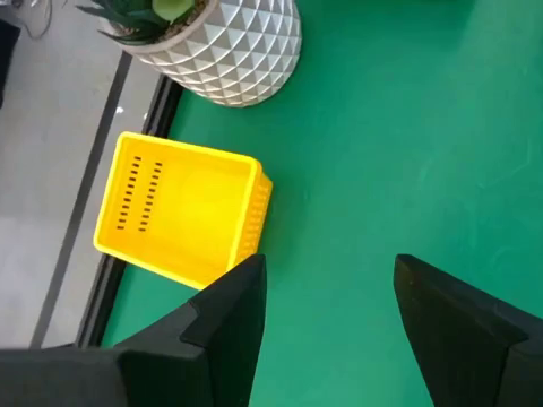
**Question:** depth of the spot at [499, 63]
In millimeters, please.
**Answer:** ~275 millimeters

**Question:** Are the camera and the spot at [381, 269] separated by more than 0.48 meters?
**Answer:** no

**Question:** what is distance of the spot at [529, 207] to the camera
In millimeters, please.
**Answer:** ~258 millimeters

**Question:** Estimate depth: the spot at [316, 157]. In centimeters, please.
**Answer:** ~33.7 centimeters

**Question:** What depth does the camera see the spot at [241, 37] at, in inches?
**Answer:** ~10.8 inches

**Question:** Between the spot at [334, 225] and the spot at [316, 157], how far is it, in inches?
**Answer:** ~2.6 inches

